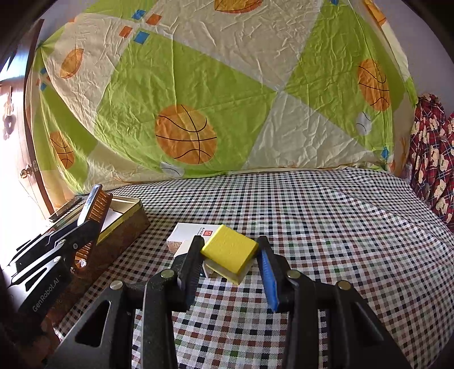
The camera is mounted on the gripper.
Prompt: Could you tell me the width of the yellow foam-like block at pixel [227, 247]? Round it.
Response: I'd put it at 3 cm.

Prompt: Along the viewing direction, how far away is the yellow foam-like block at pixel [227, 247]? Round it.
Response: Somewhere near 10 cm.

